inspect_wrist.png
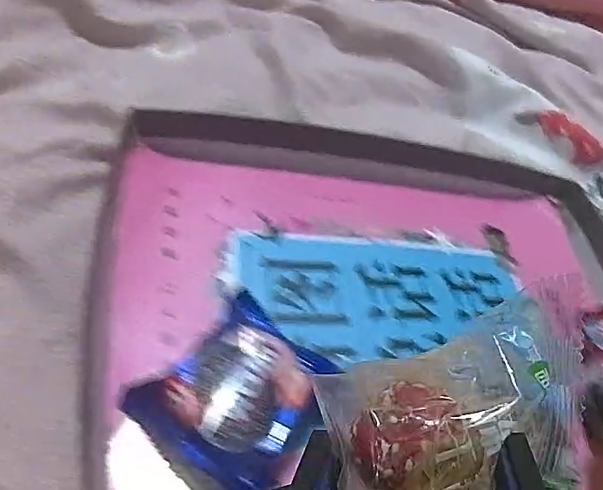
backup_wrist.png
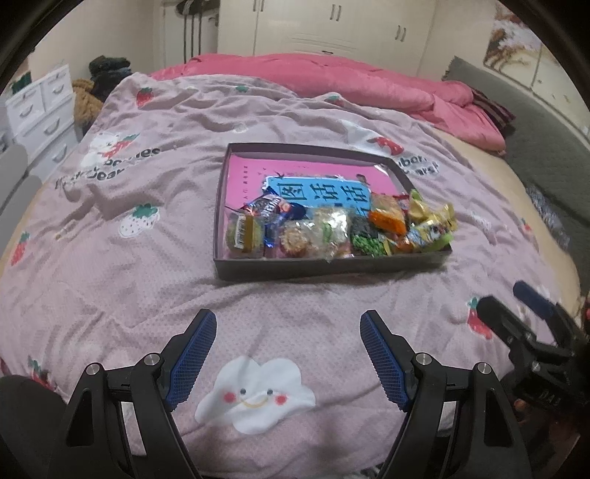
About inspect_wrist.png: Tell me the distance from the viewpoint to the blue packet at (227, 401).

Maybe 18.5 centimeters.

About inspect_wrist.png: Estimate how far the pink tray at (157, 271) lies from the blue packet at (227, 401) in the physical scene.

That's roughly 8.0 centimeters.

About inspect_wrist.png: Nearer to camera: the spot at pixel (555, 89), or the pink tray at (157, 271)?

It looks like the pink tray at (157, 271) is nearer.

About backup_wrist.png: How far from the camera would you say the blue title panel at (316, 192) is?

It's about 32.1 centimeters away.

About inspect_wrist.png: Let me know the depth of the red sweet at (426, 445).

I'd estimate 10.9 centimeters.

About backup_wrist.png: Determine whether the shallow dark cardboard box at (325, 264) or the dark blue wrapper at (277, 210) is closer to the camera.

The nearer one is the shallow dark cardboard box.

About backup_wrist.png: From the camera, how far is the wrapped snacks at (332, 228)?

It's 23.9 centimeters away.

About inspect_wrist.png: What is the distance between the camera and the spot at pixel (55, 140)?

Maybe 26.9 centimeters.

